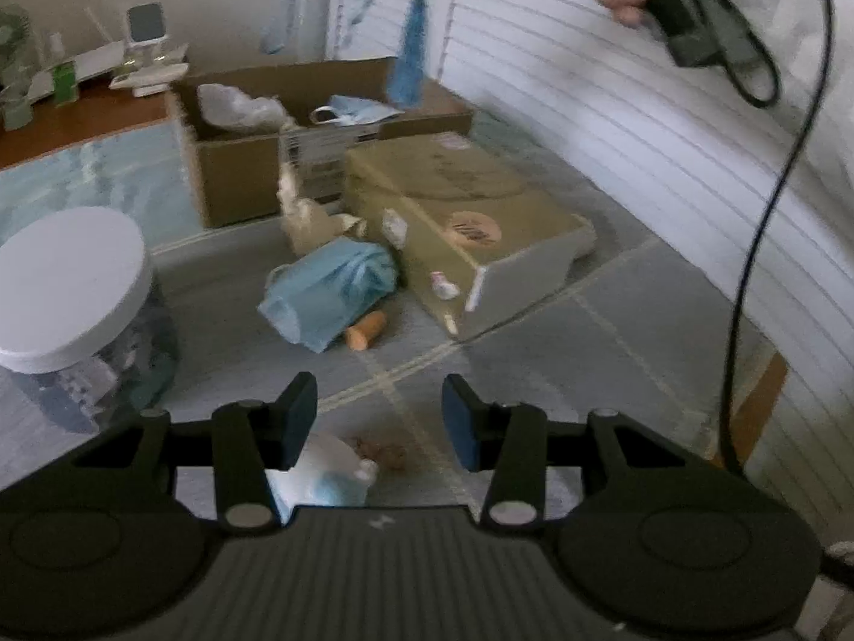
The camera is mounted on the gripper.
If the two were slid sideways, each keeping its distance from the camera, until they overlapped in the picture, which of the white-lidded jar or the blue face mask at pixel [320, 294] would be on top?
the white-lidded jar
If the white-lidded jar and the blue face mask were packed in a box in reverse order from how the photo shows them, which side would the blue face mask be on, left or right?
left
If a second camera were placed far out along the first camera's view direction, facing back at it, which object would it see as more distant, the white-lidded jar or the blue face mask?
the white-lidded jar
I want a half-size crop that includes the white-lidded jar. Which half do I discard, left or right?
right
